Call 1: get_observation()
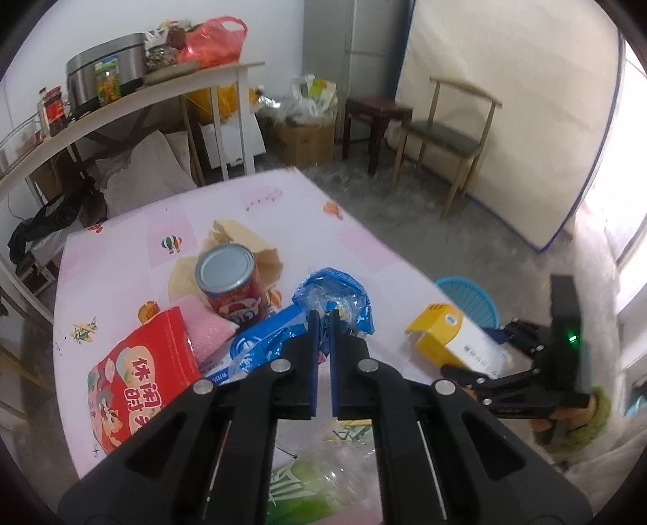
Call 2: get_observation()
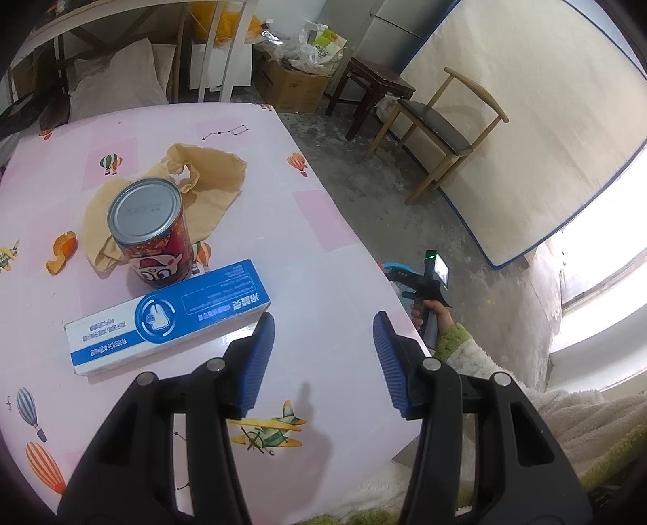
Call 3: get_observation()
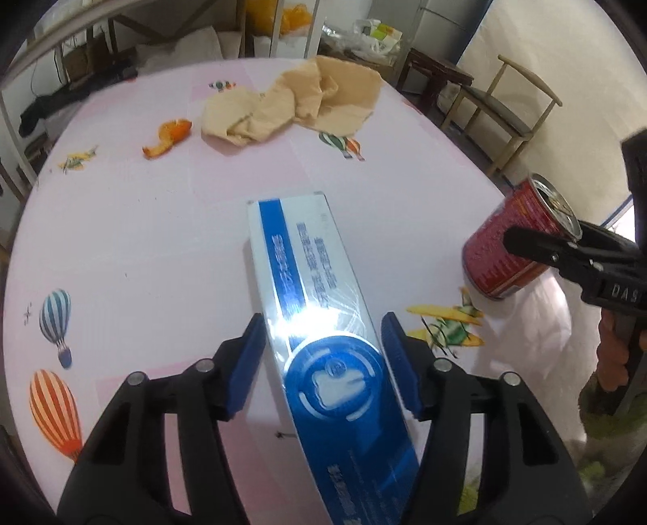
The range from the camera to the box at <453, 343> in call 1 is 226 millimetres.
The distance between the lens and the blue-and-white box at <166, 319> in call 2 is 168 millimetres.
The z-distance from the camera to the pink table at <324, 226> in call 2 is 324 millimetres.
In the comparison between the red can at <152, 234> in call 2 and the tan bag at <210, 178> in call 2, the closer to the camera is the red can.
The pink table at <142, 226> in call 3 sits 148 millimetres from the camera.
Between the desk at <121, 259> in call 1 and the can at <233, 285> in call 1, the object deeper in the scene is the desk.
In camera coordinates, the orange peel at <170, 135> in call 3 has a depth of 189 millimetres.
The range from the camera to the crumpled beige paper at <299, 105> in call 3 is 232 millimetres.
